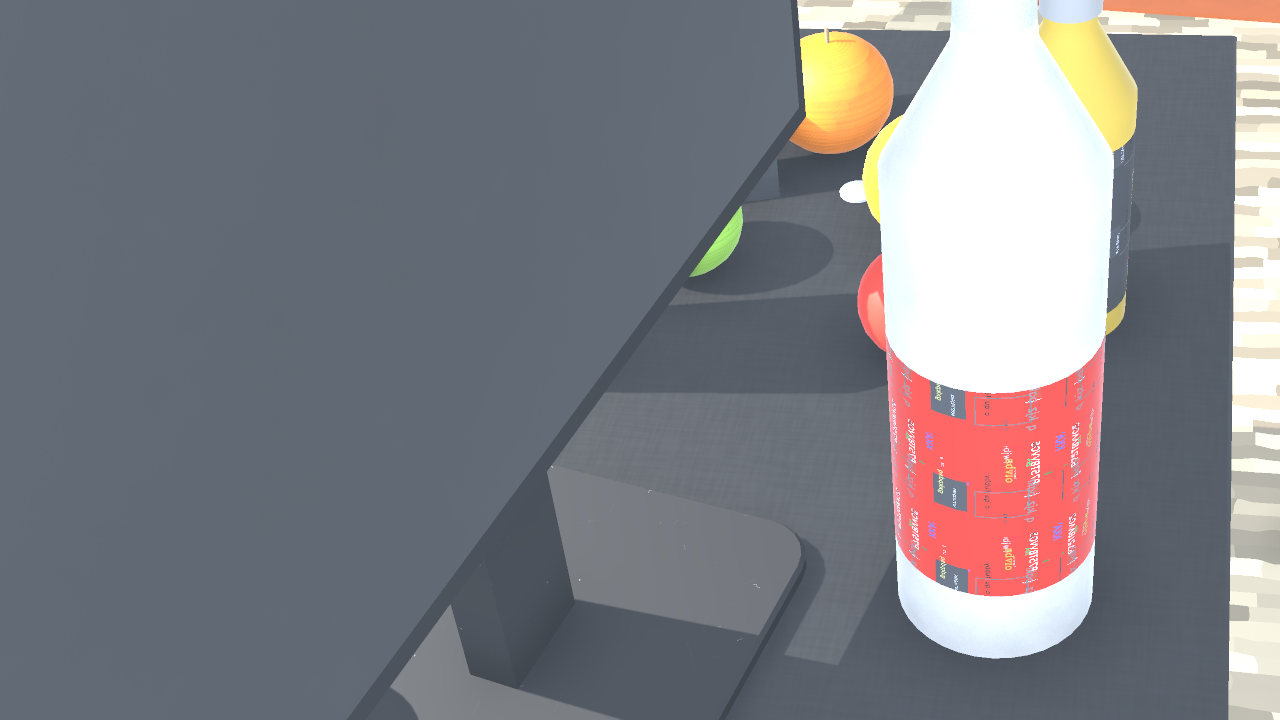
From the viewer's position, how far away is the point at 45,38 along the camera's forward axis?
46.0 centimetres

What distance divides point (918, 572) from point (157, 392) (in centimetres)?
38.0

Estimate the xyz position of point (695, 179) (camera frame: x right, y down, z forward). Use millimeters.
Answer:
(26, -84, 842)

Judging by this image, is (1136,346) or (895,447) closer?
(895,447)

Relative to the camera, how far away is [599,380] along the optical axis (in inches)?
31.22

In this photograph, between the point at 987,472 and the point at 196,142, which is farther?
the point at 987,472

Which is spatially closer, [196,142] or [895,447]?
[196,142]

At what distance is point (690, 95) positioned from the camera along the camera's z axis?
818 mm

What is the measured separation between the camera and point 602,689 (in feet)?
2.613

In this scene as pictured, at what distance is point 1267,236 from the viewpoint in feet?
7.057

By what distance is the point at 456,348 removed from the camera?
2.217 ft

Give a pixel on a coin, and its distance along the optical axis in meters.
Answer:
(853,192), 1.081 meters

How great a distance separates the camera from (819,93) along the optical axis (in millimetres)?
1072

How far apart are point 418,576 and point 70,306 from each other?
0.230 metres

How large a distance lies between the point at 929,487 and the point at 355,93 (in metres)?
0.301

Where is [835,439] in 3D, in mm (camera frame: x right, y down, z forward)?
(100, 41, 918)

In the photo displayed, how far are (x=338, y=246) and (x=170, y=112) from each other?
3.85 inches

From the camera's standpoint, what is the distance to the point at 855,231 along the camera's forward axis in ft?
3.459
